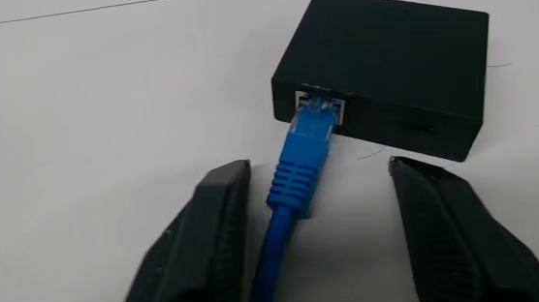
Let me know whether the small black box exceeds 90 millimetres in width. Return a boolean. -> False
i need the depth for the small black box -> 102 millimetres
